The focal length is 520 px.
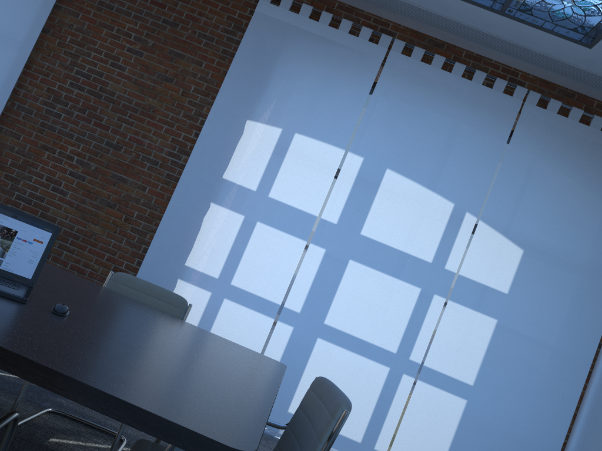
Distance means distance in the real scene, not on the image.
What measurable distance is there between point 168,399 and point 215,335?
160 centimetres

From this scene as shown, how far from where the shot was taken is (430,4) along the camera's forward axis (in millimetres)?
4565

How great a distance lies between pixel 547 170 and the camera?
4755mm

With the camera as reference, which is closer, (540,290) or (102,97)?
(540,290)

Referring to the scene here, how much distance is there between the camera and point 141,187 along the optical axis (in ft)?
16.0

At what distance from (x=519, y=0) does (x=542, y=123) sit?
117 centimetres

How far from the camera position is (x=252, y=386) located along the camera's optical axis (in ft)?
6.75

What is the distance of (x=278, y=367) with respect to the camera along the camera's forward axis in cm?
280

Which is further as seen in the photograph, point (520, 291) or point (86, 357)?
point (520, 291)

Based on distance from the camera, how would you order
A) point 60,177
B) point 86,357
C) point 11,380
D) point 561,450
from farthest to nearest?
point 60,177 > point 561,450 > point 11,380 > point 86,357

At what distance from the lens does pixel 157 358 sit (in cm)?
185

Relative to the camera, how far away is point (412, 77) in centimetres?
487

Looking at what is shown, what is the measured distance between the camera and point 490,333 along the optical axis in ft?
15.1

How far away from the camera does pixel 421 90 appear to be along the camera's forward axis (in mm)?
4855

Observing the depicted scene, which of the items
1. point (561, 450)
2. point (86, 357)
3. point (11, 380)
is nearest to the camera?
point (86, 357)

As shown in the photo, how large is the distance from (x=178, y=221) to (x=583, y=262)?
3.67 m

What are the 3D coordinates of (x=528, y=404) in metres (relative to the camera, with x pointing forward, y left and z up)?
(4.54, -1.99, -1.38)

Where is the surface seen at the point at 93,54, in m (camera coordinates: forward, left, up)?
(5.03, 2.00, 1.86)

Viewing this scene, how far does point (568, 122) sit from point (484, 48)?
103 centimetres

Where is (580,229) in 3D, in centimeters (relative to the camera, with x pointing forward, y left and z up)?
(469, -252, 15)

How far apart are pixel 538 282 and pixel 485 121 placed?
1544mm

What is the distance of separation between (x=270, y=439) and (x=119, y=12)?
4246mm
